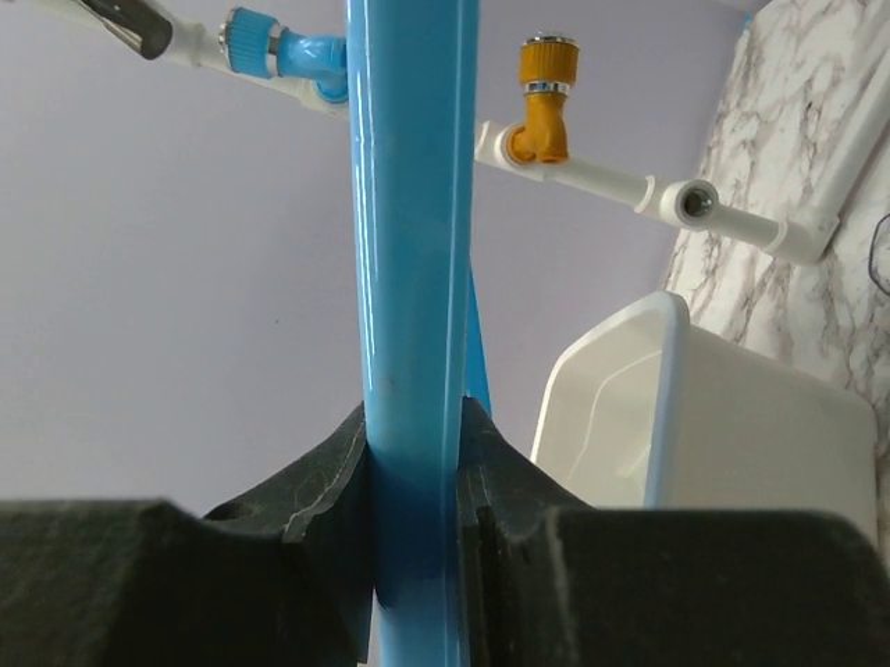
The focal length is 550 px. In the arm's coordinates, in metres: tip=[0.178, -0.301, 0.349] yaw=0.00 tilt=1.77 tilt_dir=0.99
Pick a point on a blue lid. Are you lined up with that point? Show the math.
Blue lid: at (410, 209)
Spot straight below the gripper: right of the picture
Error right in the picture ≈ 0.052 m, ignoring height (the point only appears left of the landing spot because of the viewpoint)
Error up in the picture ≈ -0.053 m
Picture right, in the arm's axes = (cos(yaw), sin(yaw)) = (cos(0.00), sin(0.00)) = (1.000, 0.000)
Picture up, in the arm's axes = (-sin(yaw), cos(yaw)) = (0.000, 1.000)
Move = error right · picture right + error up · picture up = 0.052 · (1.000, 0.000) + (-0.053) · (0.000, 1.000) = (0.052, -0.053) m
Goal = tip + move = (0.178, -0.301) + (0.052, -0.053) = (0.230, -0.354) m
Length of the move = √(0.052² + (-0.053)²) = 0.074 m
Lined up (within 0.02 m)? 0.074 ≥ 0.02, so no
